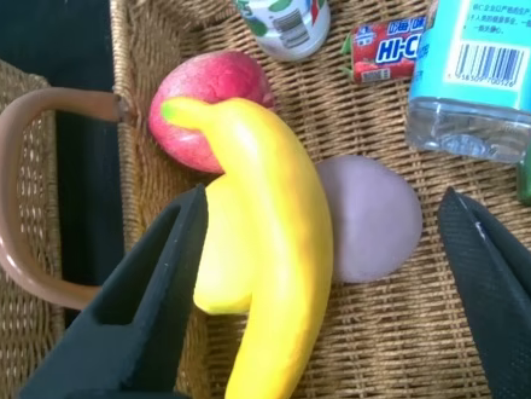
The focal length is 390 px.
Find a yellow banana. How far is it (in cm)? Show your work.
Location: (270, 266)
Endpoints: (232, 99), (294, 390)
Size in pixels = sqrt((294 - 232)**2 + (390 - 99)**2) = 298 px
Real size ~ 14.3 cm
Depth = focal length * real size / size in pixels = 390 * 14.3 / 298 = 18.7 cm
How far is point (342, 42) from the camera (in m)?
0.257
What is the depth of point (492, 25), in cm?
16.7
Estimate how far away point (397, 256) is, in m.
0.201
